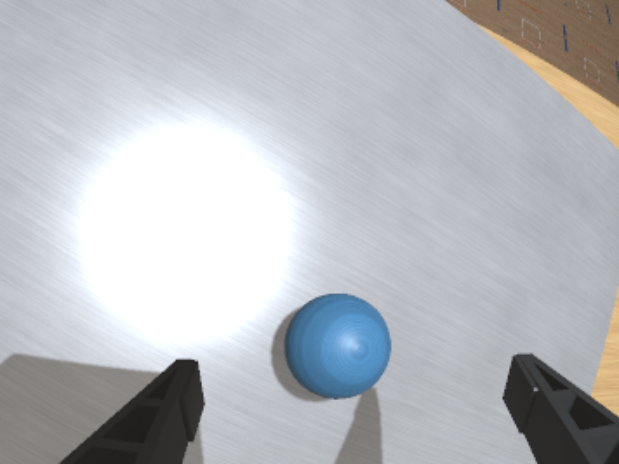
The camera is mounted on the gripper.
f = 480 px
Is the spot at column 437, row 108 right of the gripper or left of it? right
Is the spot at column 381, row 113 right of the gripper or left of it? right
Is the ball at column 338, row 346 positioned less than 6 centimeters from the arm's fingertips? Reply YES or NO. YES
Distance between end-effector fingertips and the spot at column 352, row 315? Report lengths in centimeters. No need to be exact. 5 centimeters
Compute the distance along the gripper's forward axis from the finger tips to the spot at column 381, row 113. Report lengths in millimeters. 131 millimeters
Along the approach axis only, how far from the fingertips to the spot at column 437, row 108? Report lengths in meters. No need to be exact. 0.15 meters
